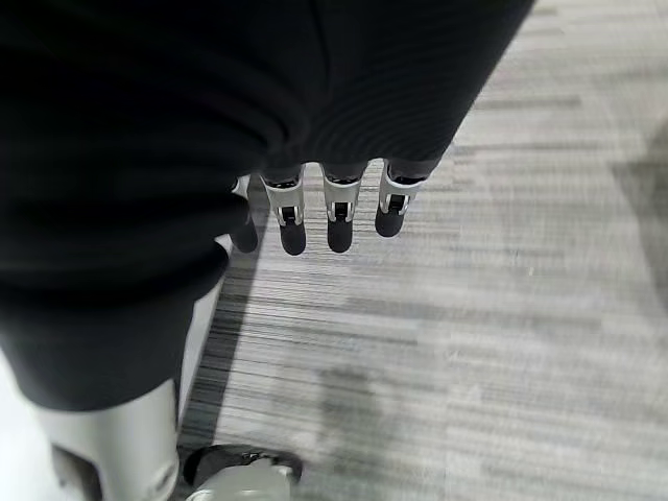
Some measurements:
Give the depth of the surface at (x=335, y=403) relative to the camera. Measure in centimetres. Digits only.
59.7
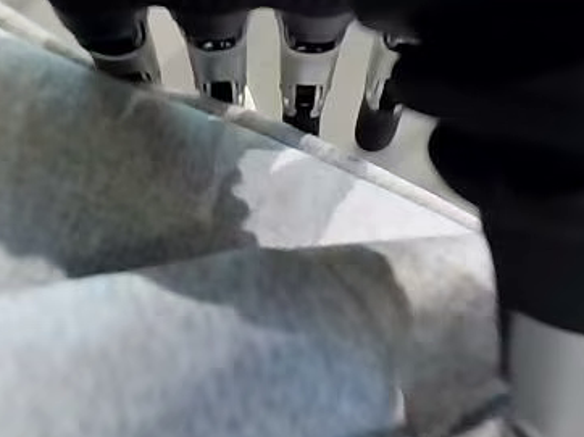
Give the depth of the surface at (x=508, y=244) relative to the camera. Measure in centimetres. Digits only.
7.8
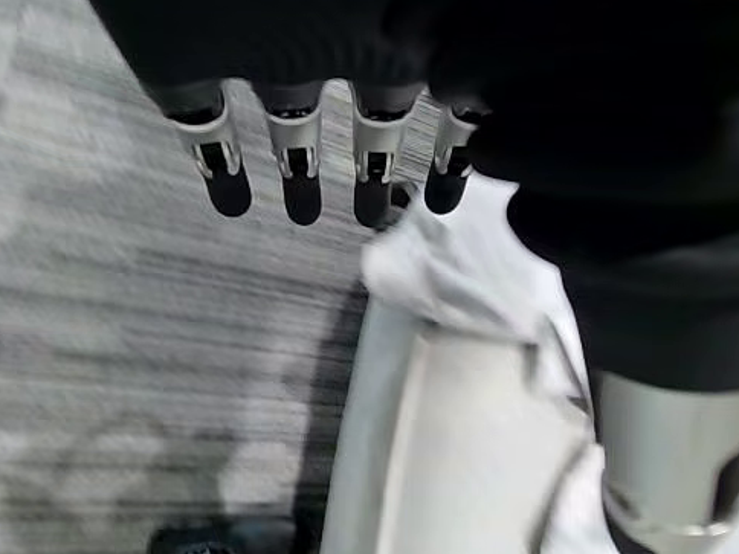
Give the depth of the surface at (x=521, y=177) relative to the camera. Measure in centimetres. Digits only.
7.1
